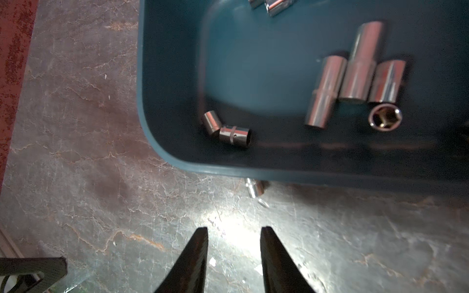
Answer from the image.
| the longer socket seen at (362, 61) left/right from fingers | right by 8.6 cm |
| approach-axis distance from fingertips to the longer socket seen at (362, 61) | 5.9 cm |
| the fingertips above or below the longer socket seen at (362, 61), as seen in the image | below |
